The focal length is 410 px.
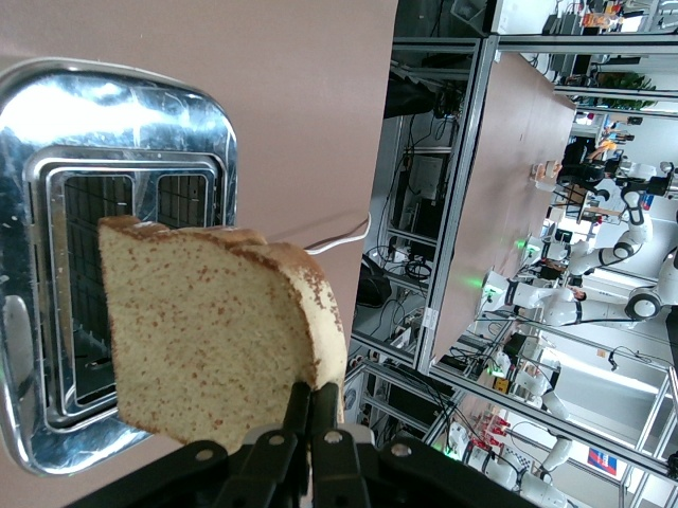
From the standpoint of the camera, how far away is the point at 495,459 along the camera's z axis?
7.482 ft

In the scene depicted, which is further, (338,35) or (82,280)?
(338,35)

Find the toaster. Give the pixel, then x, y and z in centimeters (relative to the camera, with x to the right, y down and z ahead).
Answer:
(87, 270), at (-14.5, 0.8, 23.2)

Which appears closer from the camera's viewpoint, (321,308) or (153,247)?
(321,308)

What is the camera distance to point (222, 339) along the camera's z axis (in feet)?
0.57

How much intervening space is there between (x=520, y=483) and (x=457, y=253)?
1.57 metres

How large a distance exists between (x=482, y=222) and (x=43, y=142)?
165.3cm

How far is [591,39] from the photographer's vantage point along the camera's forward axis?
117.0cm

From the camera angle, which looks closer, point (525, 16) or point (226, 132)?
point (226, 132)

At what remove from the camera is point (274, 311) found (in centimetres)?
15.3

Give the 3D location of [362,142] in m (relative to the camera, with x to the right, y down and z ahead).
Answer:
(0.039, -0.209, 0.755)

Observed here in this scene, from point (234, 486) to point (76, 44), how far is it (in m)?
0.40

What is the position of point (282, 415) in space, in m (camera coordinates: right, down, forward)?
(-0.023, 0.063, 0.162)

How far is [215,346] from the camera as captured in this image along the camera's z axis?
0.18 meters

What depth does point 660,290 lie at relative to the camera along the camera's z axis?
168.2 centimetres

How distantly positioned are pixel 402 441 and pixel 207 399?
10.9 centimetres

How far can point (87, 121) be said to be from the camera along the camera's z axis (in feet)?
0.67

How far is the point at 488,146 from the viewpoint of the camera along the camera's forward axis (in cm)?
146.5
